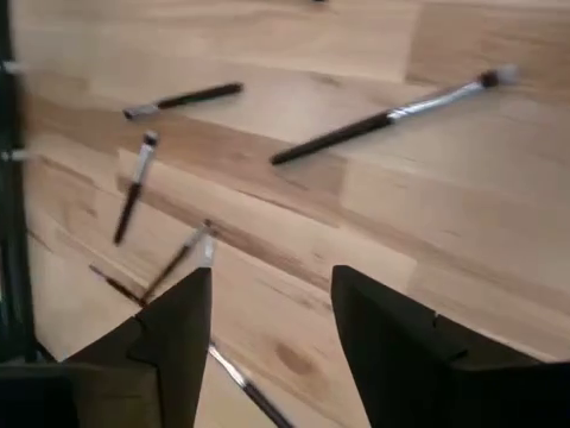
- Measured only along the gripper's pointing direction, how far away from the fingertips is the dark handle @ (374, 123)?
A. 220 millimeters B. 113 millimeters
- B
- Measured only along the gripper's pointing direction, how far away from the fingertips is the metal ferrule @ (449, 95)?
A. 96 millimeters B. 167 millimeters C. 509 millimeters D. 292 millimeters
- A
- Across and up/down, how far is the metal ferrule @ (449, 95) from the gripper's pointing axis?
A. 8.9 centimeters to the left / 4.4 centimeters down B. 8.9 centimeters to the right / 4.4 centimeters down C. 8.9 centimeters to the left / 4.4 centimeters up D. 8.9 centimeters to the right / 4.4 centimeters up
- D
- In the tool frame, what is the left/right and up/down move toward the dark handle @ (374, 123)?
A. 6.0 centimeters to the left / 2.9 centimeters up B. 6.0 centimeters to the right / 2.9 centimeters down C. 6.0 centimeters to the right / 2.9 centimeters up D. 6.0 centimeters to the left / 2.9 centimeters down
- C
